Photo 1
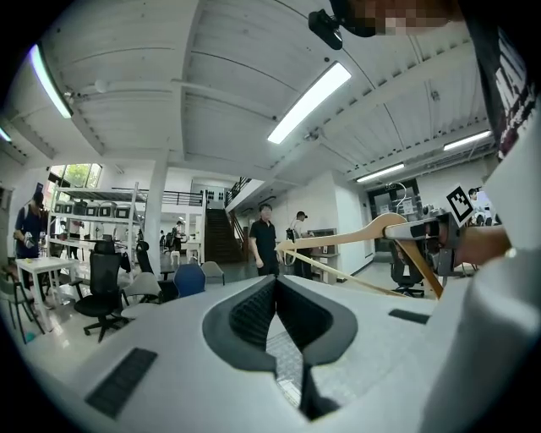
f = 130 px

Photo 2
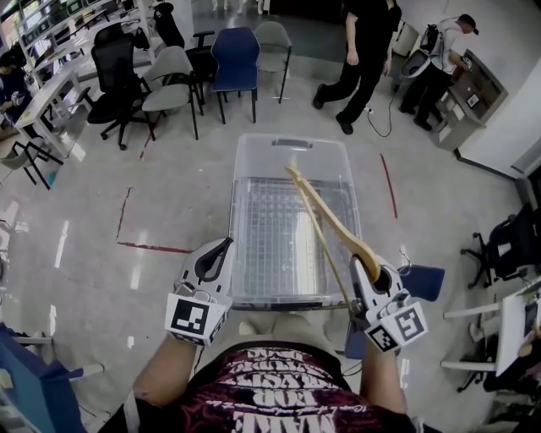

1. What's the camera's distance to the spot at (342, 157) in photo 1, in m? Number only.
2.53
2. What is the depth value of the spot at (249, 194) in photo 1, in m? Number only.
4.07
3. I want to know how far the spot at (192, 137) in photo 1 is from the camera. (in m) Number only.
1.79
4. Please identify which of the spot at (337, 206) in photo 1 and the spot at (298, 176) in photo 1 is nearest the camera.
spot at (337, 206) in photo 1
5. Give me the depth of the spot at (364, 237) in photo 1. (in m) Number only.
0.21
